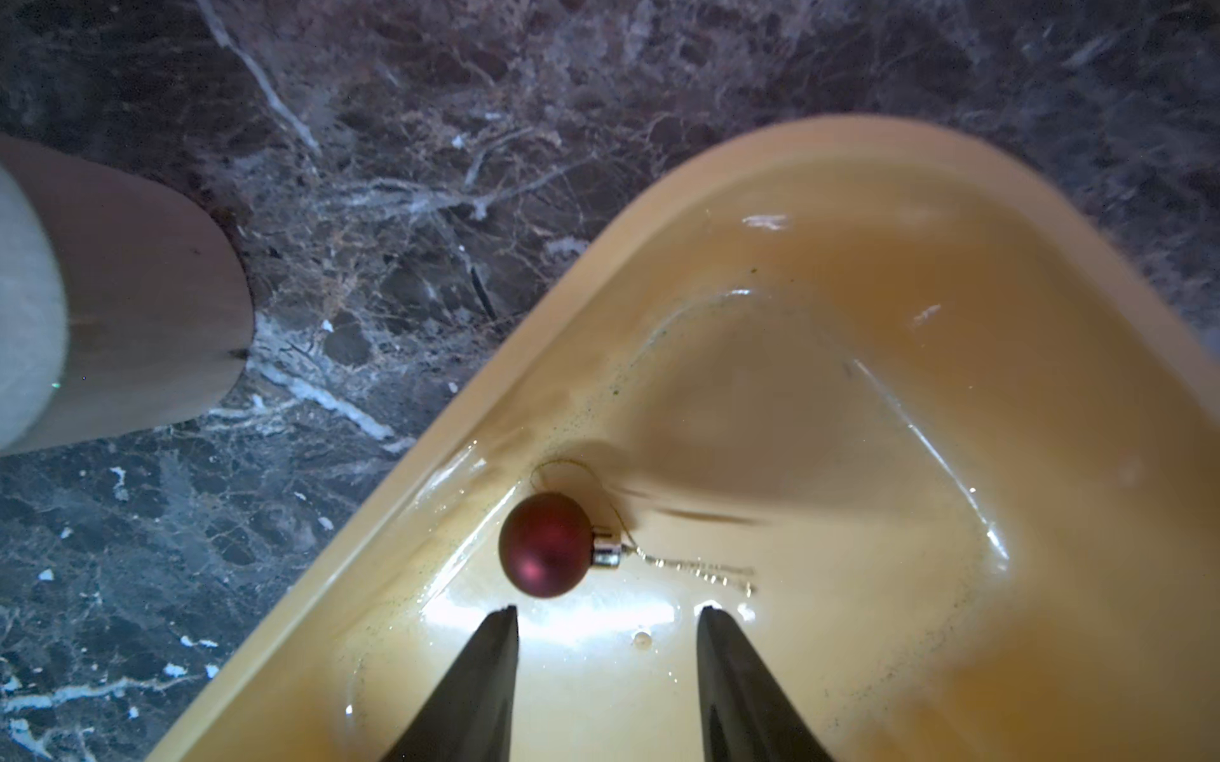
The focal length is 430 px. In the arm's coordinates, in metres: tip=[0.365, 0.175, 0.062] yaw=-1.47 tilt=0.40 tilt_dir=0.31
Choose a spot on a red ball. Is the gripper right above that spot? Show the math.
Red ball: pixel (548, 530)
Spot straight below the gripper: (619, 549)
Error right in the image ≈ -0.019 m
Error up in the image ≈ 0.012 m
Image right, in the arm's axes = (cos(yaw), sin(yaw)) = (cos(-1.47), sin(-1.47)) = (0.101, -0.995)
Image up, in the arm's axes = (-sin(yaw), cos(yaw)) = (0.995, 0.101)
Move = error right * image right + error up * image up = -0.019 * (0.101, -0.995) + 0.012 * (0.995, 0.101) = (0.010, 0.020) m
New position = tip + move = (0.365, 0.175) + (0.010, 0.020) = (0.375, 0.195) m
Distance to move = sqrt(0.010^2 + 0.020^2) = 0.022 m
Lined up (within 0.02 m)? 0.022 >= 0.02, so no
